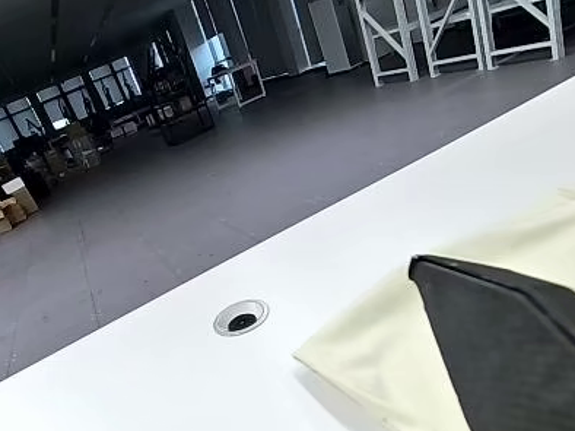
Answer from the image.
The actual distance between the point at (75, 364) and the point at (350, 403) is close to 36 cm.
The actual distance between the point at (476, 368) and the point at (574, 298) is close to 2 cm.
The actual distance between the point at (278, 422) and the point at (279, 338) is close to 11 cm.
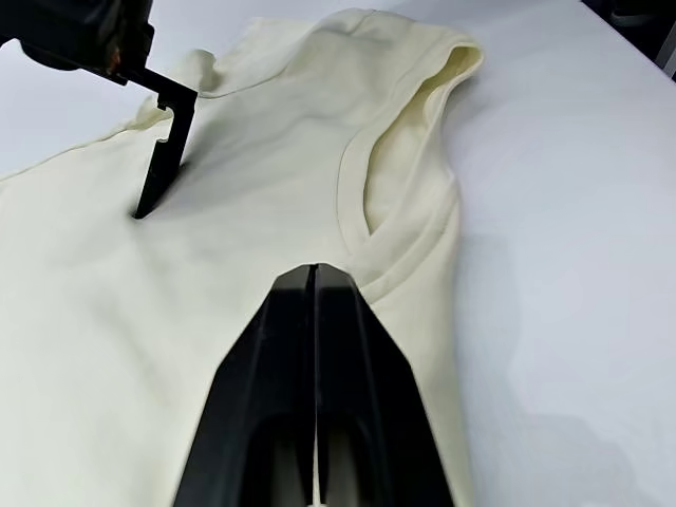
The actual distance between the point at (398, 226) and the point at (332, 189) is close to 6 cm.
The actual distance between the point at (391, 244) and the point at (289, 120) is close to 14 cm.
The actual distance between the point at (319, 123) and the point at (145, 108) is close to 17 cm.
